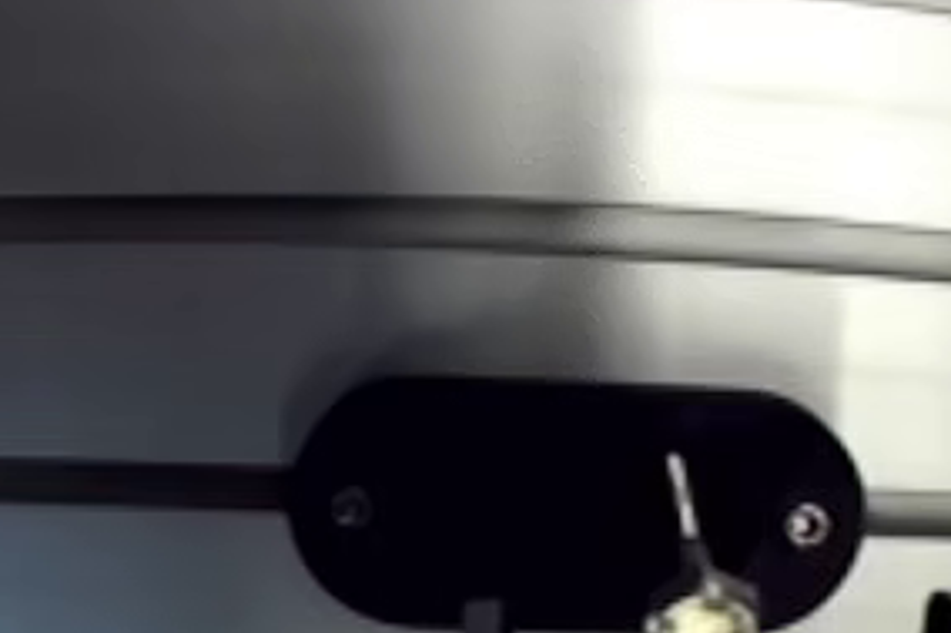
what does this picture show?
it's a blurry close-up of a dark rounded plate with screws and a small metal switch-like lever, set against a pale grooved surface that's bright on the right and shadowed on the left.
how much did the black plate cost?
i can't tell its price from a photo.
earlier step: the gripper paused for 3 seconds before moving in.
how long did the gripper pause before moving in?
3 seconds
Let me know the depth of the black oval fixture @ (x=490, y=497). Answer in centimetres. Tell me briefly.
22.6cm, roughly.
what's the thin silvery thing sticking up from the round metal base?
it looks like a small metal lever, maybe a toggle switch.
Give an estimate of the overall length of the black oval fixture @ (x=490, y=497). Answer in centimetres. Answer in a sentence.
That's around 10.5cm.
